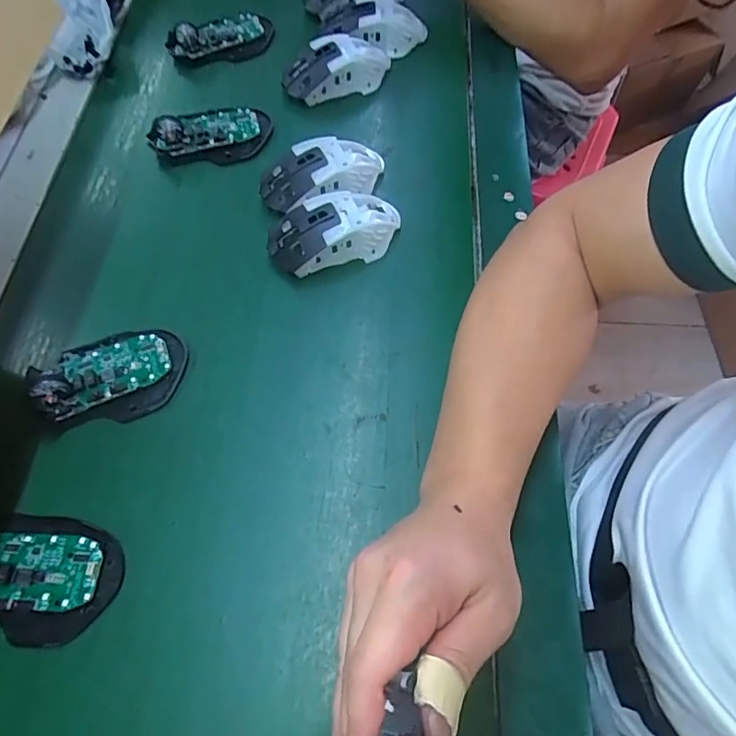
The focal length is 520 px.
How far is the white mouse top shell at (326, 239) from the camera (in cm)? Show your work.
Endpoints: (267, 245), (400, 217)
True span ≈ 11.9 cm
Span in pixels = √((400 - 267)² + (245 - 217)²) = 136 px
Depth = focal length · true span / span in pixels = 520 · 11.9 / 136 = 45.5 cm
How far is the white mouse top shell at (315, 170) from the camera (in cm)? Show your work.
Endpoints: (260, 189), (383, 160)
True span ≈ 11.8 cm
Span in pixels = √((383 - 260)² + (189 - 160)²) = 126 px
Depth = focal length · true span / span in pixels = 520 · 11.8 / 126 = 48.7 cm
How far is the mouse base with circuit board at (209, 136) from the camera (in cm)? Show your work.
Endpoints: (148, 144), (272, 130)
True span ≈ 12.5 cm
Span in pixels = √((272 - 148)² + (144 - 130)²) = 125 px
Depth = focal length · true span / span in pixels = 520 · 12.5 / 125 = 52.0 cm
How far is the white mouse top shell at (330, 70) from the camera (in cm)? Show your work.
Endpoints: (282, 81), (390, 59)
True span ≈ 11.8 cm
Span in pixels = √((390 - 282)² + (81 - 59)²) = 110 px
Depth = focal length · true span / span in pixels = 520 · 11.8 / 110 = 55.8 cm
